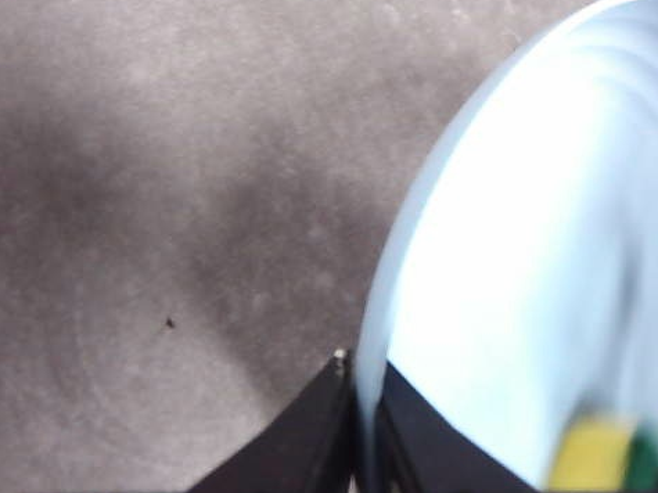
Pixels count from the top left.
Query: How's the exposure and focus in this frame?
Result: The white object on the right is blurry and overexposed, while the brownish surface is darker and a bit clearer.
Query: If you stretched a string from pixel (18, 421) straight to the spot at (572, 258), how long would it be?
Result: About 19.0 cm
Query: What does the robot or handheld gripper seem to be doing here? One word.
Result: Grasping
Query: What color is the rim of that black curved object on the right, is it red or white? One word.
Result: White
